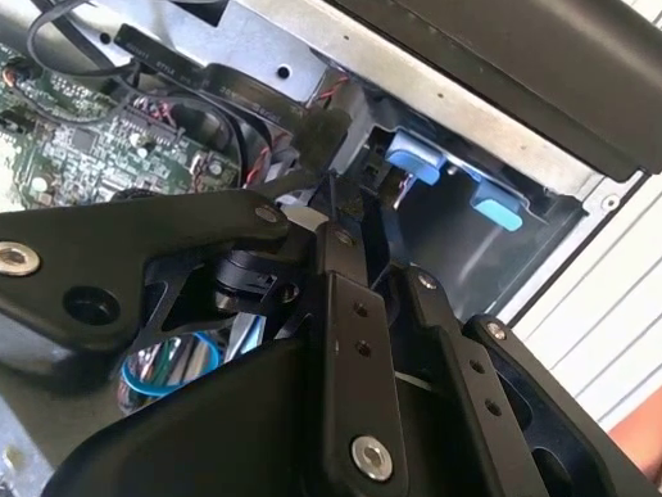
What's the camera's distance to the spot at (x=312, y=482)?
6.4 centimeters
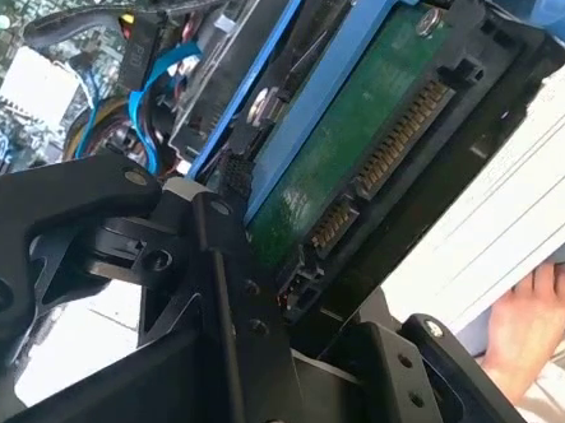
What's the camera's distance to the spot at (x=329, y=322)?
10.9 centimeters
